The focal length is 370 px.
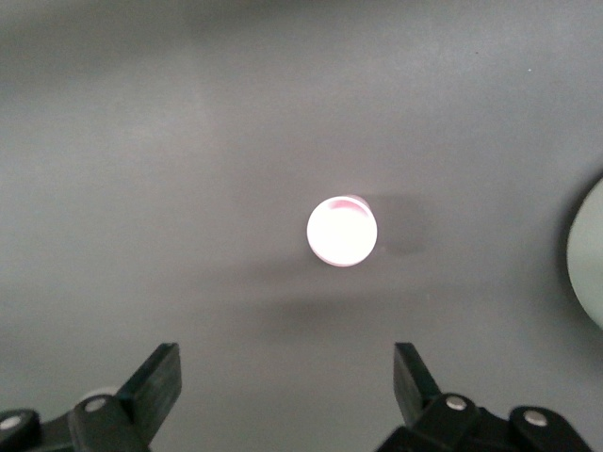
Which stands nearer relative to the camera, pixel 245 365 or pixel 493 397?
pixel 493 397

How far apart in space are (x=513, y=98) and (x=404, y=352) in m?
0.381

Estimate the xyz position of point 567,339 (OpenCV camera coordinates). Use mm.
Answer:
(327, 139, 448)

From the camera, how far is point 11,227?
0.608 m

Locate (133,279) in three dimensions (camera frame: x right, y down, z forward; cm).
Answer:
(-27.1, 8.2, 57.5)

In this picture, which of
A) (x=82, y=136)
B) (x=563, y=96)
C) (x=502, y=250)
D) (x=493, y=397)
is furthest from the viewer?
(x=82, y=136)

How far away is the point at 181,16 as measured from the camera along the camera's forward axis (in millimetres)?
465

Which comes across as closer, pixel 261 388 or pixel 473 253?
pixel 473 253

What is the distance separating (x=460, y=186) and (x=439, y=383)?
0.272 meters

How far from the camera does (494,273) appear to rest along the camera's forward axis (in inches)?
17.74

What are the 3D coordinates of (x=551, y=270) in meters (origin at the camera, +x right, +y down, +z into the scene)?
(0.298, 0.052, 0.435)

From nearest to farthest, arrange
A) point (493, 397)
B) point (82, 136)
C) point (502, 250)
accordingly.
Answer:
point (502, 250) → point (493, 397) → point (82, 136)

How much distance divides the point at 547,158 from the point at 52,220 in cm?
71.0

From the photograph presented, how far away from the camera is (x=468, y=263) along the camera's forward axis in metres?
0.454

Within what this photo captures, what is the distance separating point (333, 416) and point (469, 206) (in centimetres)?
36.7

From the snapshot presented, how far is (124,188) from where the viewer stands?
0.542m

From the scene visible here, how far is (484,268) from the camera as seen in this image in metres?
0.452

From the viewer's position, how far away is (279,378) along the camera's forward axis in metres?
0.556

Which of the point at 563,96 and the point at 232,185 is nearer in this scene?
the point at 563,96

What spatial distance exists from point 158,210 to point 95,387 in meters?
0.368

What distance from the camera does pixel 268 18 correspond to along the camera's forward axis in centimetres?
44.2

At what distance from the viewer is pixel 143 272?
0.568 meters

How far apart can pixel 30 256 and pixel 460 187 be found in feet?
2.240
